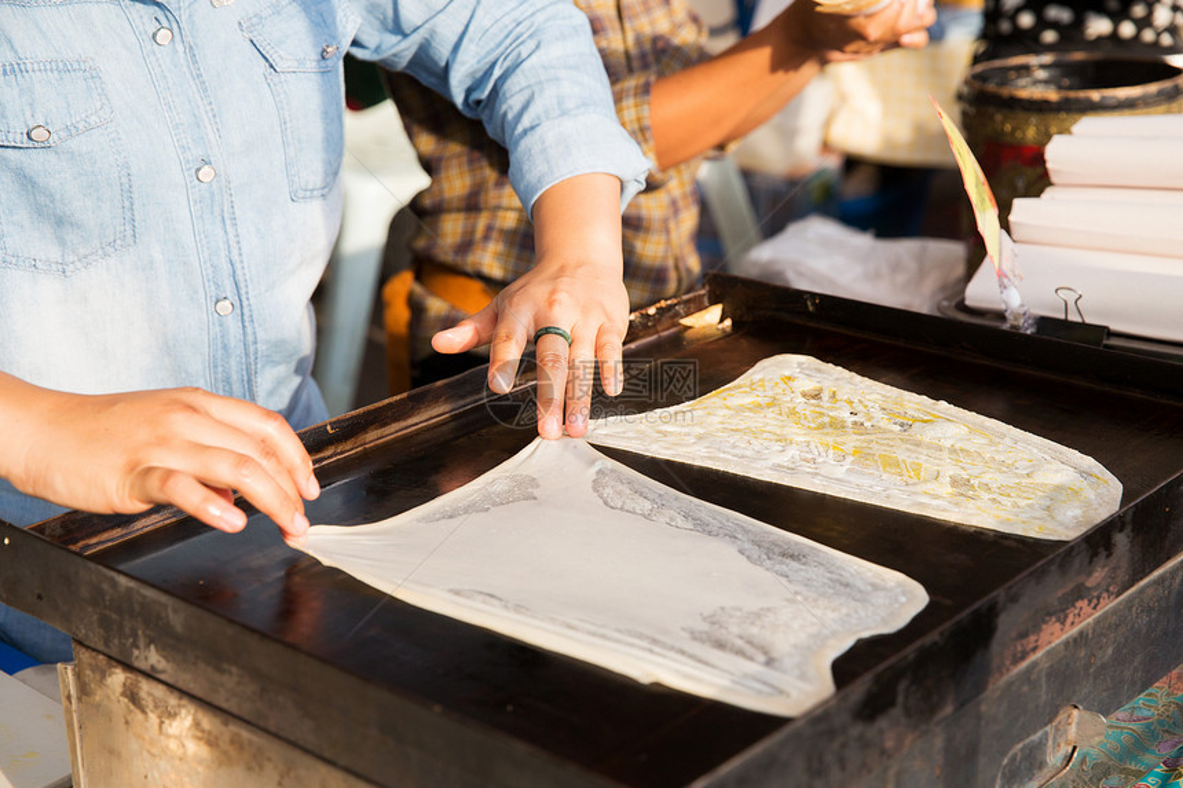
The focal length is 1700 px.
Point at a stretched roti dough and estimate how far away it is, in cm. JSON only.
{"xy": [630, 576], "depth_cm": 109.8}
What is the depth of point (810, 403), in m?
1.33
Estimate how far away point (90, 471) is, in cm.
104.6
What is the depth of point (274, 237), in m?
1.37
